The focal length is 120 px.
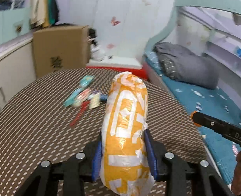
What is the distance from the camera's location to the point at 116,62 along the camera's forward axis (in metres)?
1.422

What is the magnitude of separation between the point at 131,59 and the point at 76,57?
0.912 meters

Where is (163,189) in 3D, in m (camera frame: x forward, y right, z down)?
(0.151, 0.072, 0.157)

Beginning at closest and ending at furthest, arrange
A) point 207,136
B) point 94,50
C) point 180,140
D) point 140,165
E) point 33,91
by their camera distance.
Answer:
point 140,165 < point 180,140 < point 33,91 < point 207,136 < point 94,50

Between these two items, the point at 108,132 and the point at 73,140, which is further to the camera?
the point at 73,140

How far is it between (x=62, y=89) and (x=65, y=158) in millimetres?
222

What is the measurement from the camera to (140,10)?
1258mm

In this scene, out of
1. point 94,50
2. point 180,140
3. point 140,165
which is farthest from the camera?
point 94,50

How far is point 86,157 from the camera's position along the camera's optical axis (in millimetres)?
72

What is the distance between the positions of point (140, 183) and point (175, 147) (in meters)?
0.183

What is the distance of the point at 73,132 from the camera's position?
0.224m

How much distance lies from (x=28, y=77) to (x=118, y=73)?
794mm

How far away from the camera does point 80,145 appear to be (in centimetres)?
20.5

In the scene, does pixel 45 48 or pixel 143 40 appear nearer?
pixel 45 48

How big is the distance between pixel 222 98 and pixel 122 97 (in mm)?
1709

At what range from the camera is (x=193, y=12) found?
1.208 m

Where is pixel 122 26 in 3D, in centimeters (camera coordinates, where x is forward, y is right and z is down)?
(138.0, 2.5, -94.8)

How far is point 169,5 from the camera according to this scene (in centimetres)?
120.4

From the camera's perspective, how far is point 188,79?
3.857 feet

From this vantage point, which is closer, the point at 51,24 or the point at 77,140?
the point at 77,140

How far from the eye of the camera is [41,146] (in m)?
0.180

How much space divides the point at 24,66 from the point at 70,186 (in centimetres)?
98.0

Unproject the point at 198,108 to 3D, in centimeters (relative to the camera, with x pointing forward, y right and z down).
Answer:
(87.3, 67.4, 8.2)
